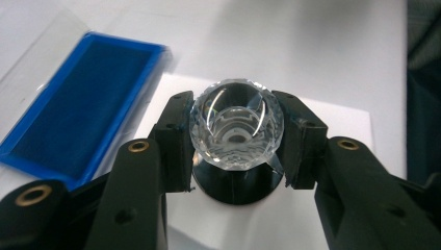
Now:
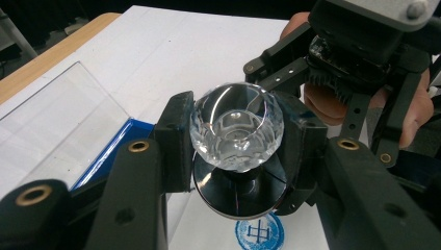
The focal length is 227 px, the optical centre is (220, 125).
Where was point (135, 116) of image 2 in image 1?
[99, 30]
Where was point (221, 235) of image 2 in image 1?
hidden
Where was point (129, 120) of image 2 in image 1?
[88, 33]
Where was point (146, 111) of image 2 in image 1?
[113, 24]
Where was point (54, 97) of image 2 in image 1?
out of view
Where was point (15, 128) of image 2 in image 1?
out of view
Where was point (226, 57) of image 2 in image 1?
out of view
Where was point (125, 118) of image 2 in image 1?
[88, 34]
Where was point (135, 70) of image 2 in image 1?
out of view
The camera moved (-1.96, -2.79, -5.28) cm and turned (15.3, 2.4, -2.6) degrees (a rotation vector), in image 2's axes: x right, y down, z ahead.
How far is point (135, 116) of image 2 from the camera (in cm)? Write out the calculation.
In image 1: (99, 30)
Lens distortion: small
With the camera's turn undone = (99, 30) rotated by (-15.3, -2.4, 2.6) degrees = (99, 89)
Disparity in x = 99 - 135 = -36 px
Pixels from centre = 99 - 220 = -121 px
Depth = (focal length × move right - pixels from centre × move ahead) / disparity = (227 × (-1.96) - (-121) × (-5.28)) / (-36) = (-444.92 - 638.88) / (-36) = -1083.8 / (-36) = 30.1 cm
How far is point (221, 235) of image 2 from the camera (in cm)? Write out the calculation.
In image 1: hidden, so can't triangulate
Depth by eye ≈ 20.0 cm
